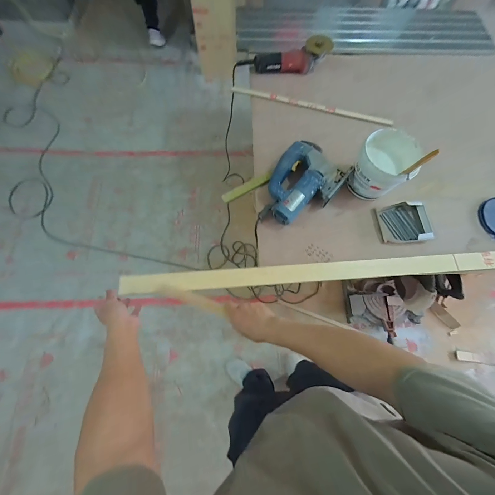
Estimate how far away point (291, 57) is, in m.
0.822
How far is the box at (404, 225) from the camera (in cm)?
69.5
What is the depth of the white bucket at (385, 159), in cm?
68.0
